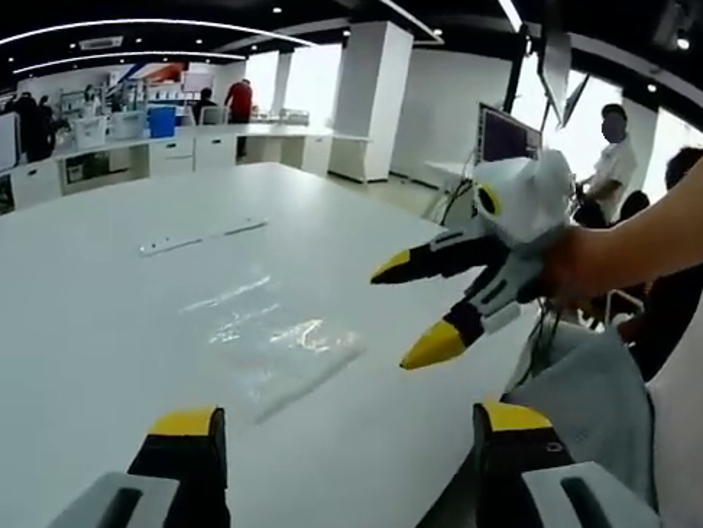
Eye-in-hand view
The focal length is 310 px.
- Looking at this photo, would you say the spot at (181, 152) is nearer to the camera than the spot at (342, 395)? Format: JSON
- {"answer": false}
- Please determine whether the spot at (164, 162) is closer to the camera than the spot at (126, 54). Format: JSON
- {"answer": true}
- From this vantage point, how far off is the spot at (99, 180)? Answer in meters. Format: JSON
- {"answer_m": 3.11}
- depth from camera for the spot at (574, 119)
Answer in meters. Format: JSON
- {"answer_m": 3.02}
- In this photo, does the spot at (266, 298) lie less than 0.3 m from the point the shot was taken from? Format: JSON
- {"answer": false}
- Work out how far the spot at (266, 298) is from the spot at (99, 180). Answer in meters. Format: JSON
- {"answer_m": 4.52}
- need distance the spot at (164, 162) to the spot at (181, 152)
Answer in meters. Format: JSON
- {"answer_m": 0.17}
